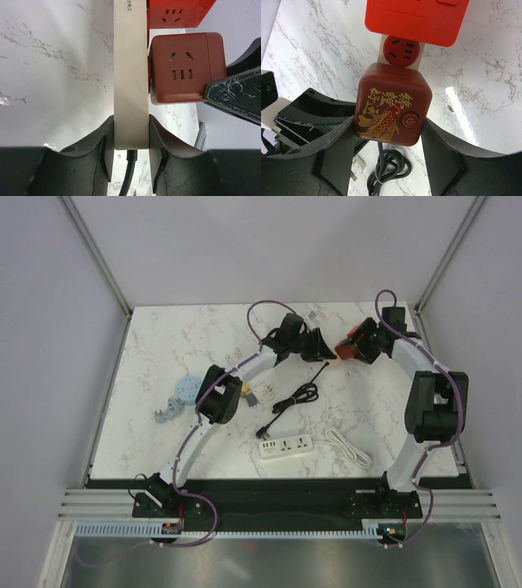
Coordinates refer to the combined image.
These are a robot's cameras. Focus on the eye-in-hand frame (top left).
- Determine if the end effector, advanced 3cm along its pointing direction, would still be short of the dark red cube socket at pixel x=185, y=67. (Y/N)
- N
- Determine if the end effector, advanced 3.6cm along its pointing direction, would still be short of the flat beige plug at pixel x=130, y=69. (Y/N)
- N
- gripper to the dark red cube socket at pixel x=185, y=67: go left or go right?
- right
